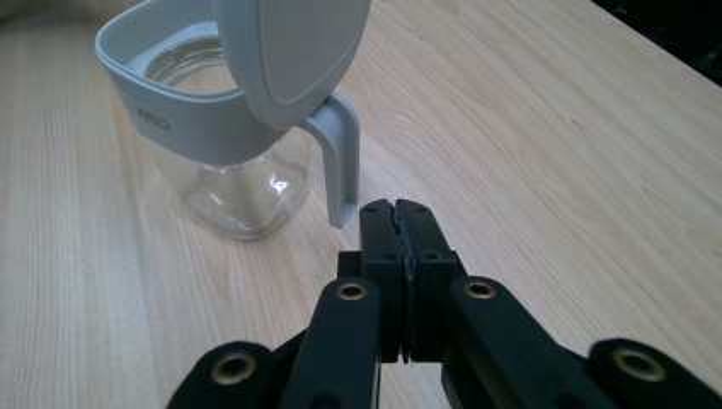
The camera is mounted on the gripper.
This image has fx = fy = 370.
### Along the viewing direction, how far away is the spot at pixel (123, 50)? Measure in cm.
15.9 cm

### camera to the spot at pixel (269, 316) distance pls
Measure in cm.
19.2 cm

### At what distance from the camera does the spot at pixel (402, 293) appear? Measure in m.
0.082 m

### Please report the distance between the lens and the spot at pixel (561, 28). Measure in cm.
39.4 cm

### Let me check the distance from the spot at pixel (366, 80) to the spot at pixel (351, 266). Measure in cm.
25.2 cm

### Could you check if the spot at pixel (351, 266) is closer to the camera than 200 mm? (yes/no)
yes

